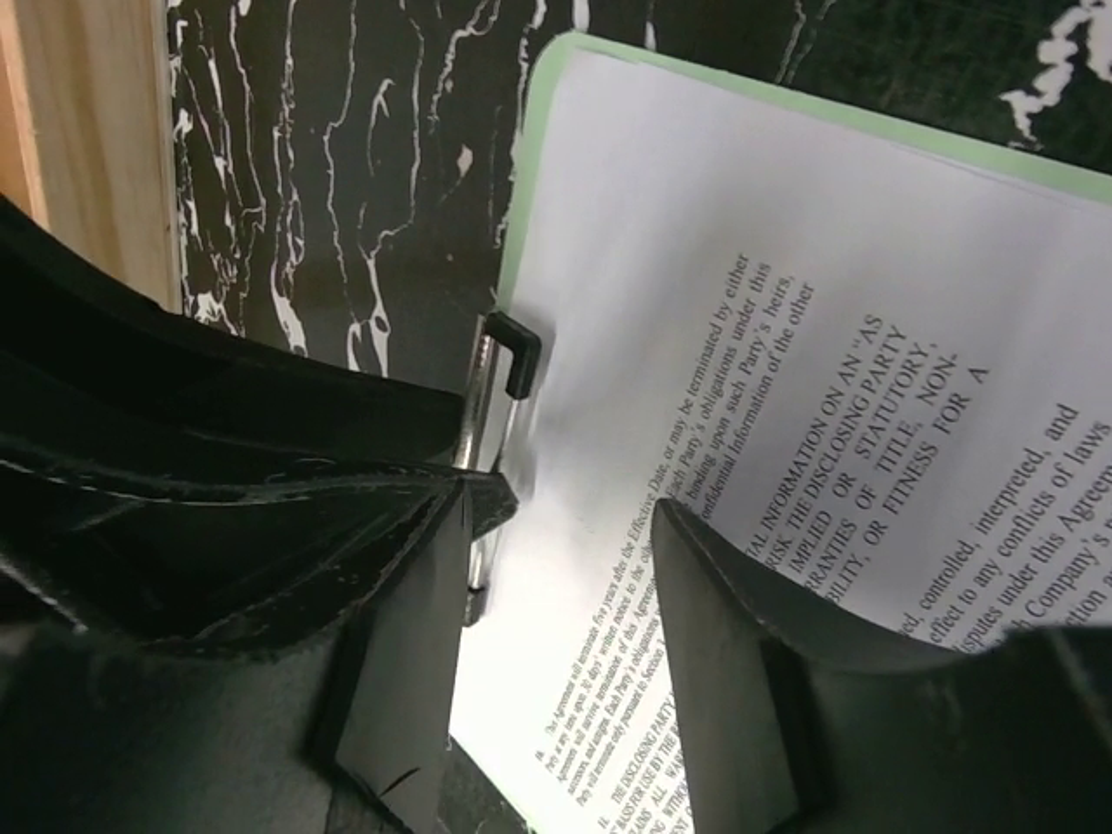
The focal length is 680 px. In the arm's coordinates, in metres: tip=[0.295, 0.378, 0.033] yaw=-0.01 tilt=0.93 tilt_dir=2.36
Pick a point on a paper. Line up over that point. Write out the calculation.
Paper: pixel (824, 334)
Going straight down, the gripper lands at: (607, 491)
Error right in the picture: about 0.049 m
Error up in the picture: about 0.041 m
Picture right, in the arm's axes = (cos(yaw), sin(yaw)) = (cos(-0.01), sin(-0.01)) = (1.000, -0.010)
Picture up, in the arm's axes = (-sin(yaw), cos(yaw)) = (0.010, 1.000)
Move = error right * picture right + error up * picture up = 0.049 * (1.000, -0.010) + 0.041 * (0.010, 1.000) = (0.049, 0.041) m
New position = tip + move = (0.295, 0.378) + (0.049, 0.041) = (0.344, 0.419) m
Distance to move = sqrt(0.049^2 + 0.041^2) = 0.064 m
Lined up before moving (within 0.02 m)? 0.064 >= 0.02, so no
